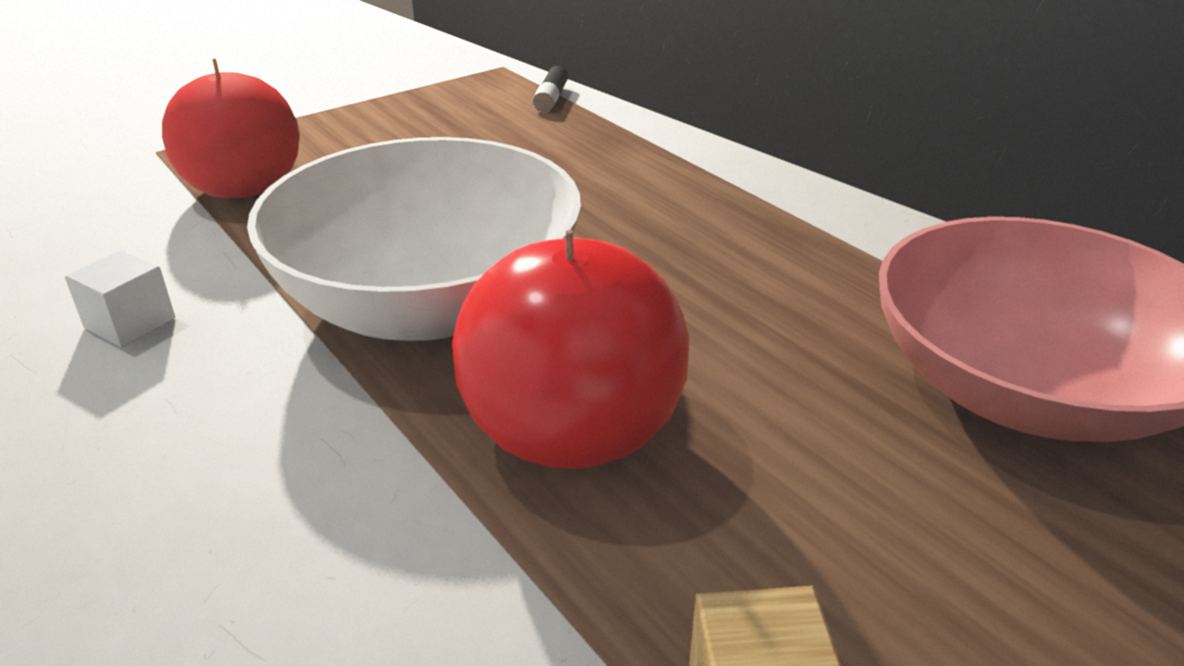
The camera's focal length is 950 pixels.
[request] What is the distance between the camera and the bowl near (x=1042, y=326)?
[reply] Approx. 41.1 centimetres
[request] Pixel (x=501, y=368) is how far from the camera?
[reply] Approx. 30.3 centimetres
[request] Tell me how far into the scene pixel (x=478, y=416) sits, measured from the camera.
[reply] Approx. 32.1 centimetres
